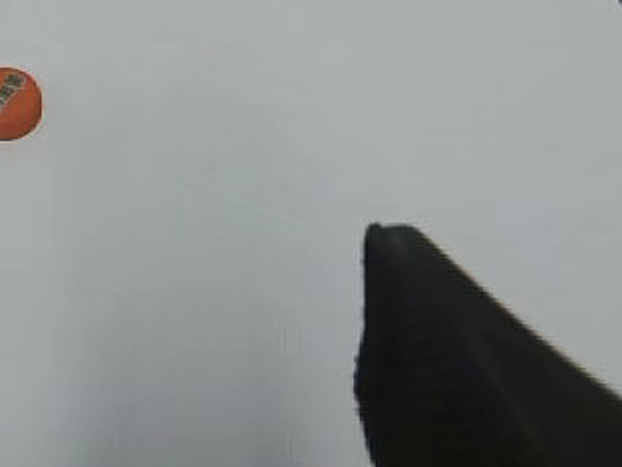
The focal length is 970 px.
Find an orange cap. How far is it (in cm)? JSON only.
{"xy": [6, 104], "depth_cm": 38.0}
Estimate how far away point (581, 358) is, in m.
0.352
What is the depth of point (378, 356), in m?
0.111
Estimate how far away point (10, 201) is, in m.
0.369
